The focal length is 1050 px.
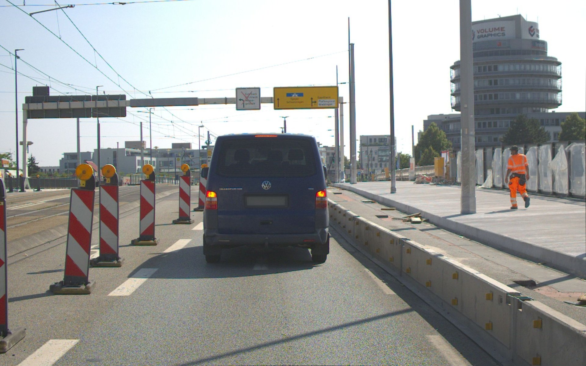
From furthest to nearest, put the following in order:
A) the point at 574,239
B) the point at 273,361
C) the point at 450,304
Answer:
1. the point at 574,239
2. the point at 450,304
3. the point at 273,361

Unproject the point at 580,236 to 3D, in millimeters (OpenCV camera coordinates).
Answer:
(5228, 1018, 18857)

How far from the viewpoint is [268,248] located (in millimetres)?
14777

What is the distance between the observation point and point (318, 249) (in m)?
15.4

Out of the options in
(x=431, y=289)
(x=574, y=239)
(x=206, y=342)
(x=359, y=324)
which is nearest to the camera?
(x=206, y=342)

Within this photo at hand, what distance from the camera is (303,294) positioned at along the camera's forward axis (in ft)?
40.0

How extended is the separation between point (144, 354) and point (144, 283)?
16.4ft

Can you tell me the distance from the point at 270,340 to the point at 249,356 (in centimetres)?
74

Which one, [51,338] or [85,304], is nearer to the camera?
[51,338]

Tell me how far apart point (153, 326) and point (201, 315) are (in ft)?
3.07

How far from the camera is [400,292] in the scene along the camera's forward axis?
40.5 feet

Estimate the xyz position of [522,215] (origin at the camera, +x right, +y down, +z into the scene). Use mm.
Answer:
(5663, 879, 25588)

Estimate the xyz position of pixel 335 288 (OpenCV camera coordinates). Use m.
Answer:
(0.54, 1.33, 12.72)

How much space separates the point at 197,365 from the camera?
7.92m

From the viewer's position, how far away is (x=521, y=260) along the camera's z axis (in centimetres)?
1760

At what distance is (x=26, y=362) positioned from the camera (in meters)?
8.10

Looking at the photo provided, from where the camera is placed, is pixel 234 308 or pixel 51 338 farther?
pixel 234 308

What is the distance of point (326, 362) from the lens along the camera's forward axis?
8062mm

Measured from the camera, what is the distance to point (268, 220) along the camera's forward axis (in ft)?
48.5

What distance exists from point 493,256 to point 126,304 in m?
8.82

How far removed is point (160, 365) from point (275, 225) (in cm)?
686

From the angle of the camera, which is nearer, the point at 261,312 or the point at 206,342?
the point at 206,342

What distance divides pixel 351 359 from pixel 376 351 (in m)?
0.41
